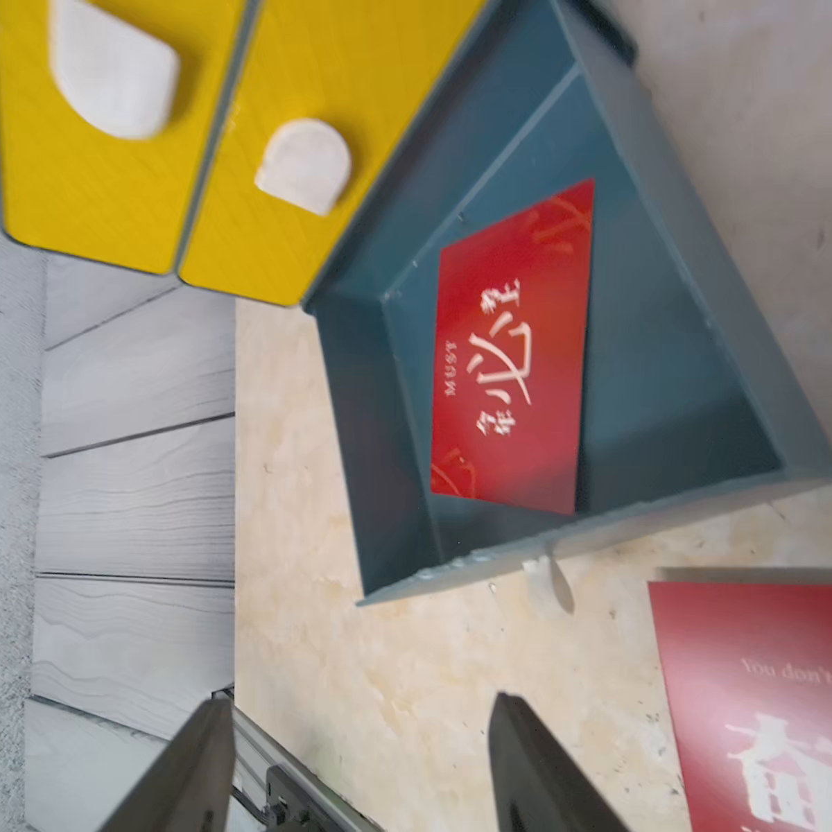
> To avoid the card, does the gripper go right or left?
left
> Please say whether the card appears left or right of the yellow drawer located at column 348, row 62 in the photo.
right
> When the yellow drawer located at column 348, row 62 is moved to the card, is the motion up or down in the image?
down
